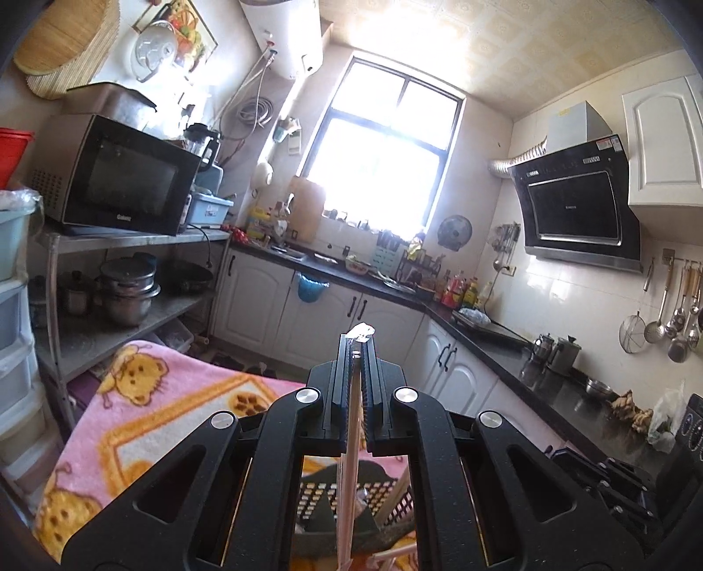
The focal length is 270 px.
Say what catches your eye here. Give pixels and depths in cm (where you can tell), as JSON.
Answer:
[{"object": "perforated basket", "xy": [327, 510], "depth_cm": 23.0}, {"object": "pale chopstick", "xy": [349, 461]}, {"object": "pink blanket", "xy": [167, 395], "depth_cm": 40.9}]

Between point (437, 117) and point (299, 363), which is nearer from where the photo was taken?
point (299, 363)

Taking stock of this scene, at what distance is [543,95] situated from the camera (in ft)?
4.605

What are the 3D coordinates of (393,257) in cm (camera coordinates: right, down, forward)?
(33.5, -17.9, 210.7)

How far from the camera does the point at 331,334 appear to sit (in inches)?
63.37

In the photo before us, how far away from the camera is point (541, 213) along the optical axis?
128.7 centimetres

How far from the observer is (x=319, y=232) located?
2.086 metres

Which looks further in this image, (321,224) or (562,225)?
(321,224)

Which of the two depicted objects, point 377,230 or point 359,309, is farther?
point 377,230

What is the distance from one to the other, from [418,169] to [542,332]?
162.8 centimetres

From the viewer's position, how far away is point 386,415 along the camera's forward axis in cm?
7.3

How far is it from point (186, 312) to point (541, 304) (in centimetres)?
215.9

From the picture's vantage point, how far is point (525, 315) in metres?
1.430

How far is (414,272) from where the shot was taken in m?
2.036

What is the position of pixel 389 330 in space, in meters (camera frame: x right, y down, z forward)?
(0.234, 0.306, 1.628)

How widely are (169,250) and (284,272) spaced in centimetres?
74.6

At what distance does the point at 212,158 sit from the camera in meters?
0.954

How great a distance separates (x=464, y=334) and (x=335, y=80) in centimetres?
222.6
